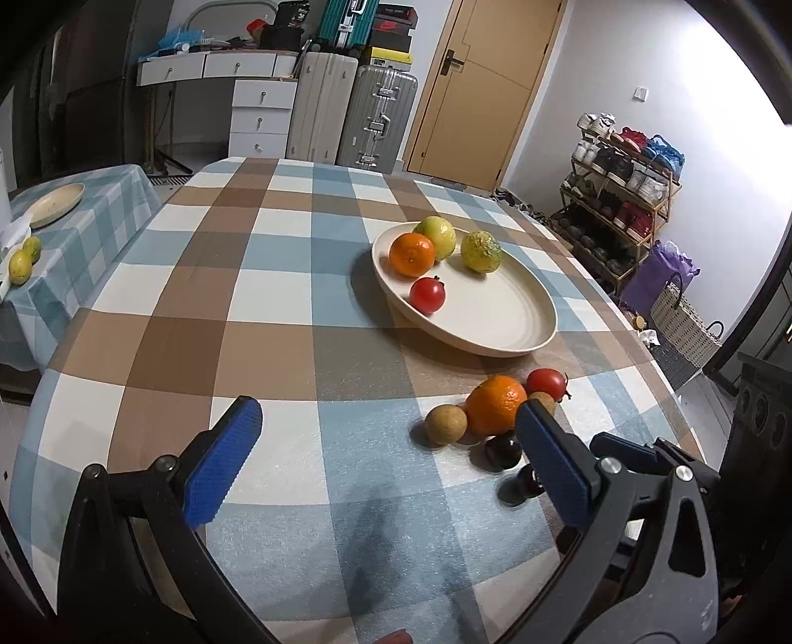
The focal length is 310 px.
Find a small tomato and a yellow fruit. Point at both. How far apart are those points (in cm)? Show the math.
Small tomato: pixel (427, 294), depth ≈ 24.6 cm
Yellow fruit: pixel (438, 237), depth ≈ 30.2 cm
Gap in the image plane ≈ 6.4 cm
Depth gap = 30.2 - 24.6 = 5.6 cm
Straight-line distance = sqrt(gap in the image plane^2 + depth gap^2) = sqrt(6.4^2 + 5.6^2) = 8.5 cm
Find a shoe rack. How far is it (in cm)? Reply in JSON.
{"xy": [619, 198], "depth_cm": 134.7}
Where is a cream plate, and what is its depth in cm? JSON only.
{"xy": [500, 317], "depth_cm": 28.9}
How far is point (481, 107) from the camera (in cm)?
204.4
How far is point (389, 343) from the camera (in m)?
0.23
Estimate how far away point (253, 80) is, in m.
1.18
